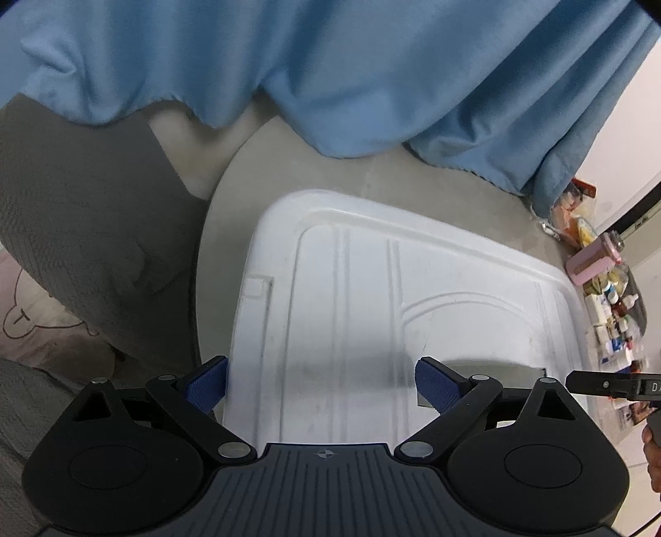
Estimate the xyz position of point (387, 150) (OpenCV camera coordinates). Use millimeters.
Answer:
(126, -281, 602)

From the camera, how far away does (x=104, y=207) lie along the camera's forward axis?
1.549ft

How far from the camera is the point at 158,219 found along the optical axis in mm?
626

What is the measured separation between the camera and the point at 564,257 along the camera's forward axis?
2.286 feet

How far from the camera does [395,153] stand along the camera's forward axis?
606 millimetres

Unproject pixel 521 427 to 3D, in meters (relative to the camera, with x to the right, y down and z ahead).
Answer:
(0.048, 0.035, 0.061)

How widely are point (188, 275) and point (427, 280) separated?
1.956 feet

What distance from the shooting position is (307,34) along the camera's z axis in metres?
0.433

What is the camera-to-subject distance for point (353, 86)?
0.483 meters

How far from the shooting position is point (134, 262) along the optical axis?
22.28 inches

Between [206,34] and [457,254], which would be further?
[206,34]

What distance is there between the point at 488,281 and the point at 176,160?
0.781 metres

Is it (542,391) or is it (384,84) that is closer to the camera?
(542,391)

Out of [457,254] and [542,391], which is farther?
[457,254]

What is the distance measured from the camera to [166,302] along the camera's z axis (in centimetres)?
61.0

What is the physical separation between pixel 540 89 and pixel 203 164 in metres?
0.821

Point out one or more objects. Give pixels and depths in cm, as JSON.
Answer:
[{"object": "white moulded plastic lid", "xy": [372, 314], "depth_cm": 16.8}]

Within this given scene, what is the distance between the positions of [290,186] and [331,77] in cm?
23.7
